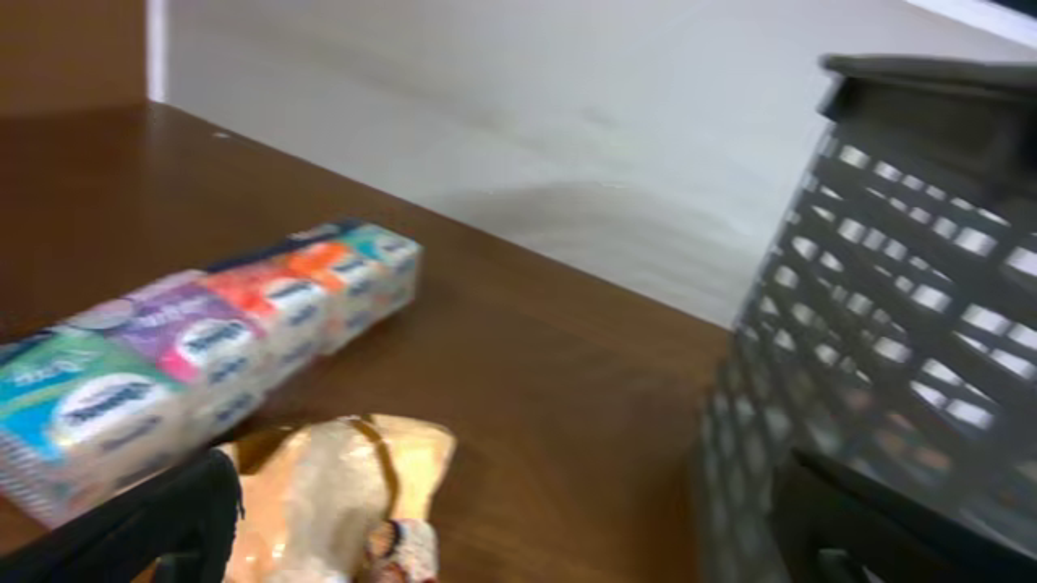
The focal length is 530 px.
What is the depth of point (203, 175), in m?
0.526
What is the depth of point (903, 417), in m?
0.176
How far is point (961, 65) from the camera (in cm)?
17.6
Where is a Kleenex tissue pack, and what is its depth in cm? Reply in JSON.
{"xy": [146, 374], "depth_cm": 22.8}
